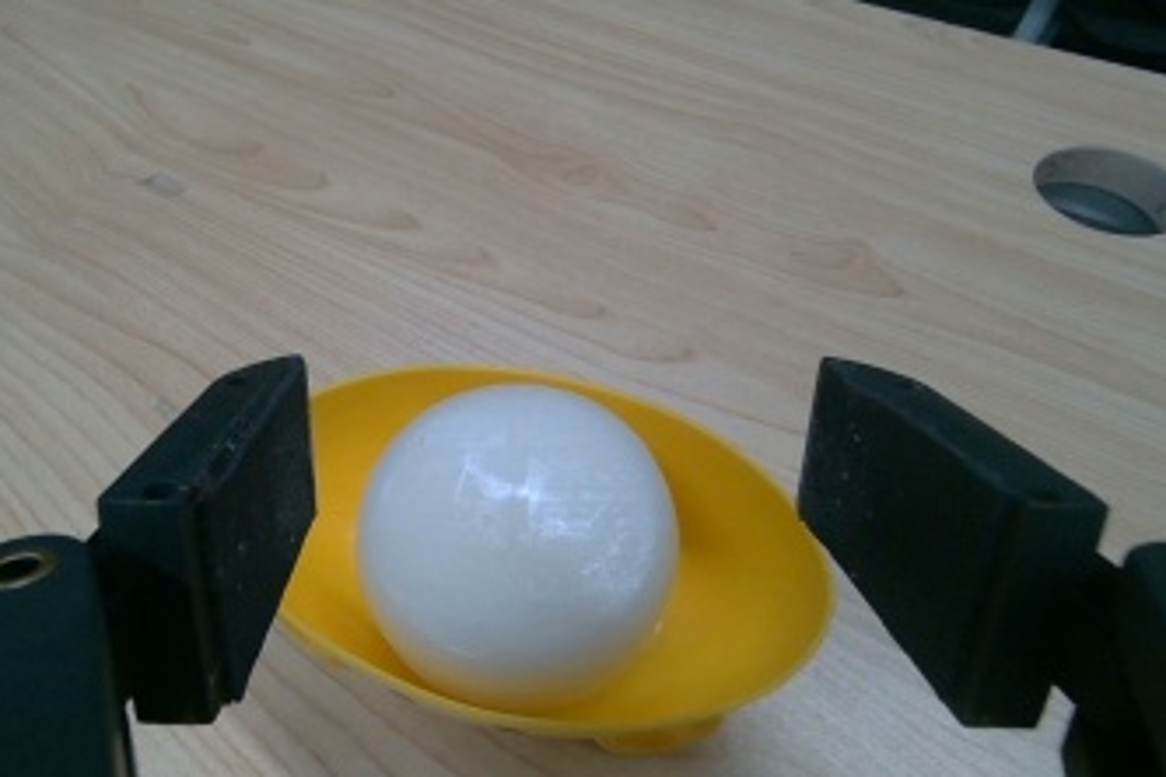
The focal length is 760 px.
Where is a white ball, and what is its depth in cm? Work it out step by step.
Pixel: (519, 523)
Edges: (518, 386), (518, 708)
Apparent size = 708 − 386 = 322 px
Real size ≈ 6.5 cm
Distance from the camera = focal length × real size / apparent size = 760 × 6.5 / 322 = 15.3 cm
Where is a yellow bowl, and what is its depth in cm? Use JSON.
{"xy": [747, 614], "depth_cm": 15.6}
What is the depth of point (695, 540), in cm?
17.0
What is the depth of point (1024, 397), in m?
0.229
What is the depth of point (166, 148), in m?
0.339
